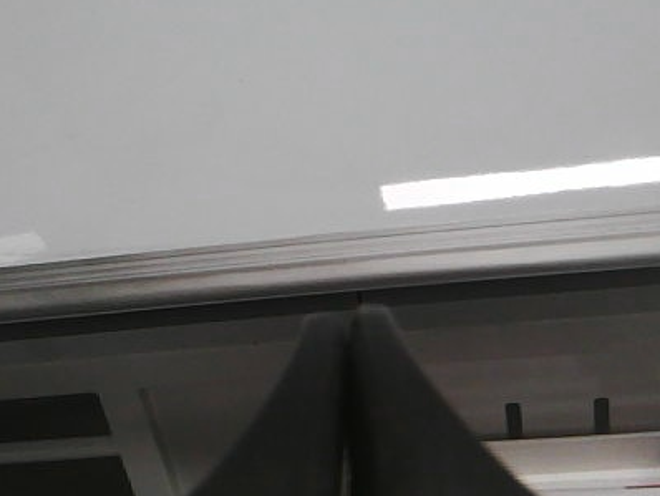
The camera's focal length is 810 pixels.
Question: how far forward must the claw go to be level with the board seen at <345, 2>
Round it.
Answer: Approximately 21 centimetres

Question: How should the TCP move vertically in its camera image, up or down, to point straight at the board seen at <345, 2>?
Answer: Up

